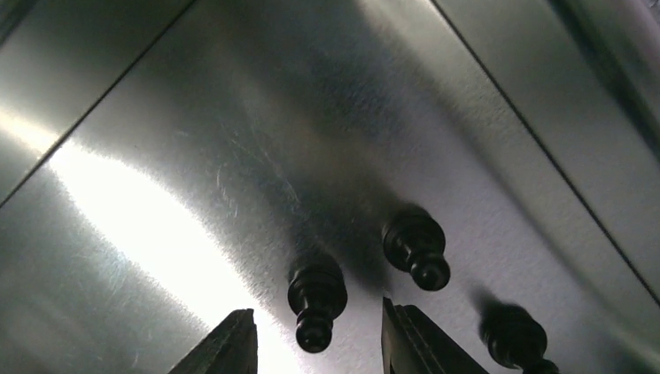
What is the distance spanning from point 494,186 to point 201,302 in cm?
8.9

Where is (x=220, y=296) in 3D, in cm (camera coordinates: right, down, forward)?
(-3.2, 3.2, 11.0)

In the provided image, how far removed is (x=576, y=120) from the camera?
0.099m

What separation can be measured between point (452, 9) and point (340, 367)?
0.341 ft

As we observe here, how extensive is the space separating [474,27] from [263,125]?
5.8 cm

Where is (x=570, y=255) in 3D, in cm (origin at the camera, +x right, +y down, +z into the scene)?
(6.7, 1.9, 10.6)

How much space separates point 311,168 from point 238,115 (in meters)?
0.023

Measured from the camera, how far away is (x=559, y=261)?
107mm

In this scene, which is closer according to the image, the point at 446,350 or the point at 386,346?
the point at 446,350

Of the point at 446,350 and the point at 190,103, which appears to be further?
the point at 190,103

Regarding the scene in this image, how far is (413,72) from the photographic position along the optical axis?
0.096 m

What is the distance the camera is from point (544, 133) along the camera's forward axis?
100 millimetres

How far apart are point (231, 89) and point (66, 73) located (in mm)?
43

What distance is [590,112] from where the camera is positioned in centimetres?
9.9

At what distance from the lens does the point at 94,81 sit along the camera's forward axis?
0.317 ft

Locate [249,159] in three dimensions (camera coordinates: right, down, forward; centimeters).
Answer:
(-2.1, -0.7, 10.0)

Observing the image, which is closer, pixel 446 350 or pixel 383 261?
pixel 446 350

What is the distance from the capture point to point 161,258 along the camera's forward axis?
0.351 ft

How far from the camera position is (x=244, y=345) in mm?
79

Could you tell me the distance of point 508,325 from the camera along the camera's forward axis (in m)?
0.106
